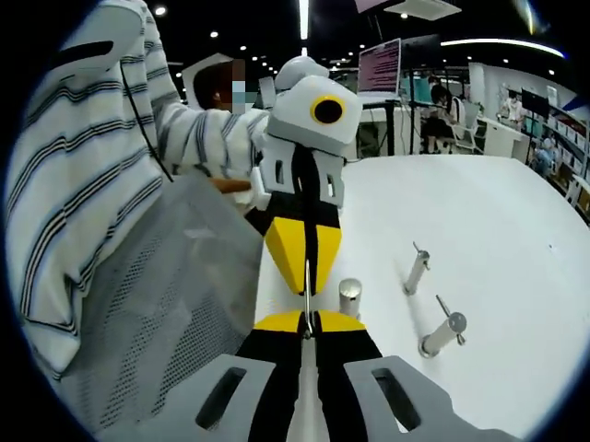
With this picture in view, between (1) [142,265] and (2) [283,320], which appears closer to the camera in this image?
(2) [283,320]

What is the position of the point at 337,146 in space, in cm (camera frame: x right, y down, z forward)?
(3.0, -7.2, 16.8)

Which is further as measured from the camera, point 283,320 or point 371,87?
point 371,87

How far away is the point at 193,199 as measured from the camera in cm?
23.6

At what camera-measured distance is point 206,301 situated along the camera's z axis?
0.652 feet

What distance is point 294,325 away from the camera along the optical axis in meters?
0.09

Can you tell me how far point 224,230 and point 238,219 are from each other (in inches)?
1.44

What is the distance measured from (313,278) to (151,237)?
0.18 metres

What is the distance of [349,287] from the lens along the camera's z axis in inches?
6.06

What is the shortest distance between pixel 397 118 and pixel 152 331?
2.19 meters

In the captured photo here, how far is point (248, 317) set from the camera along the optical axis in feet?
0.80

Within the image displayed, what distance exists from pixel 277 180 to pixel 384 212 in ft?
0.81

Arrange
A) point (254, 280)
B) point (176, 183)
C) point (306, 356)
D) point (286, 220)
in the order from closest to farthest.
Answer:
1. point (286, 220)
2. point (306, 356)
3. point (176, 183)
4. point (254, 280)

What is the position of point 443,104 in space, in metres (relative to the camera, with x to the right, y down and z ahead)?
(1.556, -1.352, 1.452)

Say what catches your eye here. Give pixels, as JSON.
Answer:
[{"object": "thin wire cotter pin", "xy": [306, 293]}]

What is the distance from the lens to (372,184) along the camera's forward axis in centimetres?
41.2

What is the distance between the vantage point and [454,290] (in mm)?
184

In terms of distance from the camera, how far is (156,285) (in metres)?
0.15
